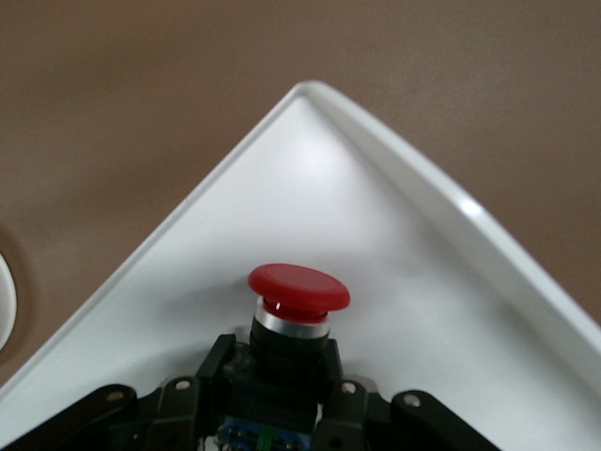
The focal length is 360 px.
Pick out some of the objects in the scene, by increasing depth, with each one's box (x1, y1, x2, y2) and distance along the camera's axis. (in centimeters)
- white tray: [0, 83, 601, 451]; 13.5 cm
- white round object: [0, 255, 17, 350]; 33.7 cm

